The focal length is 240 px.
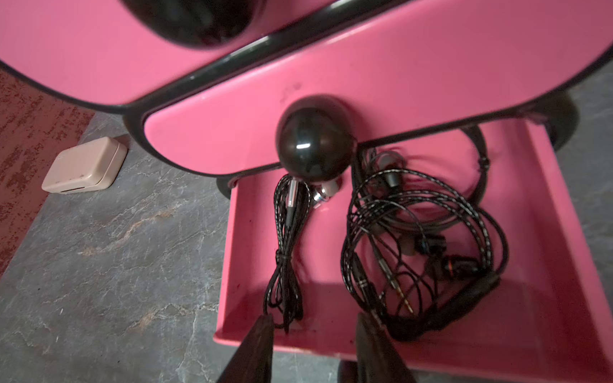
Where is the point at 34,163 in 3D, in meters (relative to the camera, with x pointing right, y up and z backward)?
(-0.537, 0.052, -0.487)

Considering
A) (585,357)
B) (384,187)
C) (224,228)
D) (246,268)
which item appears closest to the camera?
(585,357)

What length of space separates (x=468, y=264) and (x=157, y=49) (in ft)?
0.51

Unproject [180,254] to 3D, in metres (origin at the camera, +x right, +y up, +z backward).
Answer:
(-0.123, -0.057, -0.238)

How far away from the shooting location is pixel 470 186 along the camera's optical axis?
0.14m

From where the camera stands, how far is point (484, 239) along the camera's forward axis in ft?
0.40

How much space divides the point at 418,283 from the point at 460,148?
0.08 metres

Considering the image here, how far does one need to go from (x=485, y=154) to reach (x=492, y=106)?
2.06 inches

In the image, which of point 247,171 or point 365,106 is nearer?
point 365,106

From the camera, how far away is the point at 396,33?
67 millimetres

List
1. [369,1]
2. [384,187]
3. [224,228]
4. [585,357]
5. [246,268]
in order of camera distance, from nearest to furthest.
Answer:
1. [369,1]
2. [585,357]
3. [384,187]
4. [246,268]
5. [224,228]

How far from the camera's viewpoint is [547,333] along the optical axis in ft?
0.33

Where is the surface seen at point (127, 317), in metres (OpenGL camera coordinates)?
(-0.173, -0.114, -0.237)

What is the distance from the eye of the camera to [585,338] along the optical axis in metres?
0.09

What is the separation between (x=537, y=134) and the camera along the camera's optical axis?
4.03 inches

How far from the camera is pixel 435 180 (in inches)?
5.39

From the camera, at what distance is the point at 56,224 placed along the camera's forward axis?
1.274ft

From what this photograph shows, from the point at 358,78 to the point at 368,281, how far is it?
0.329 feet

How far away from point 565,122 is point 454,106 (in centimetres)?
5.6

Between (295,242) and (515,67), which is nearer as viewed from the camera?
(515,67)

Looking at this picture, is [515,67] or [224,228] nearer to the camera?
[515,67]

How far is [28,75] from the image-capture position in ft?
0.29

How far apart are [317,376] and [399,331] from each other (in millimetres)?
59
